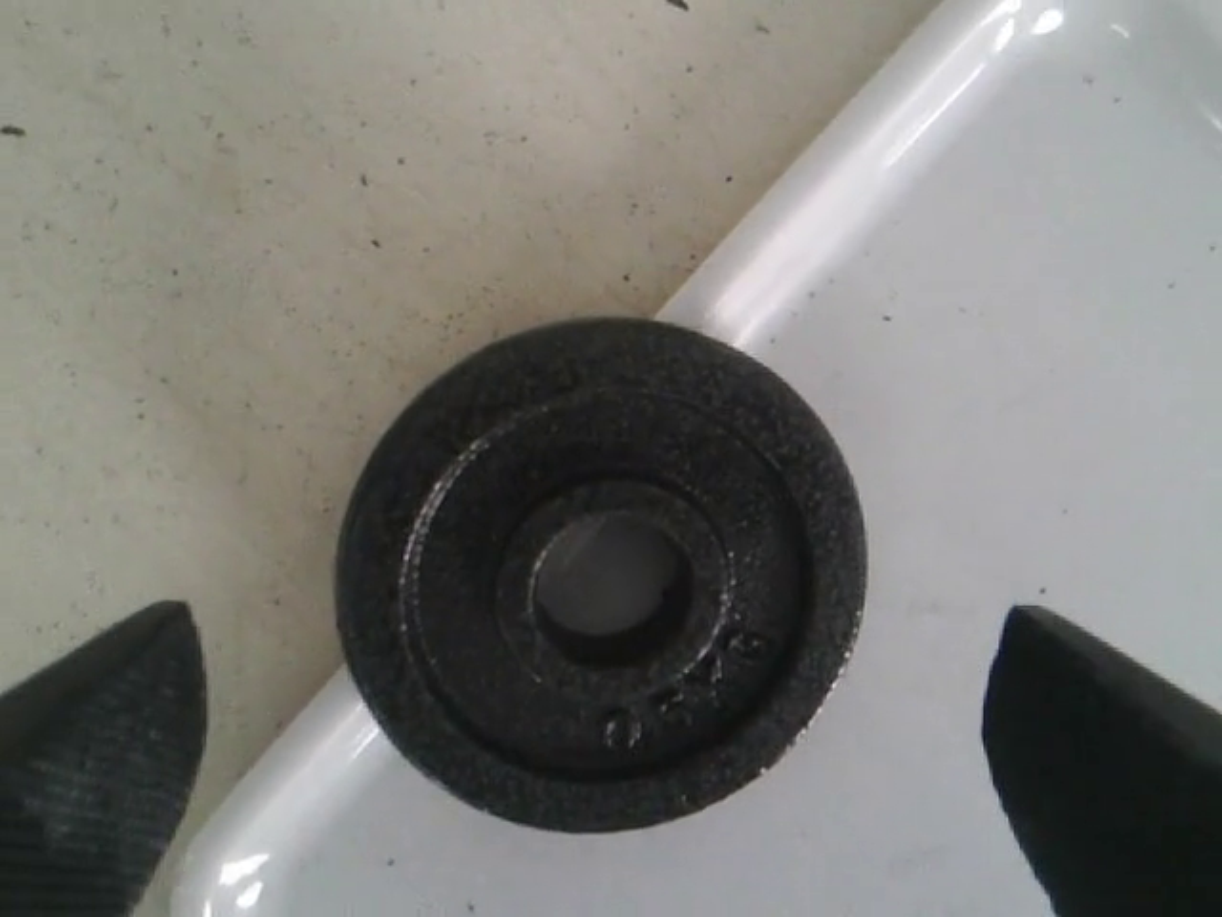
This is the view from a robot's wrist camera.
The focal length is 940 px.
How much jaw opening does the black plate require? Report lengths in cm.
Edge to edge, the black plate spans 8.8 centimetres.

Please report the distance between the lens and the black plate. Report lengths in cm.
From where the picture was taken, the black plate is about 17.3 centimetres away.

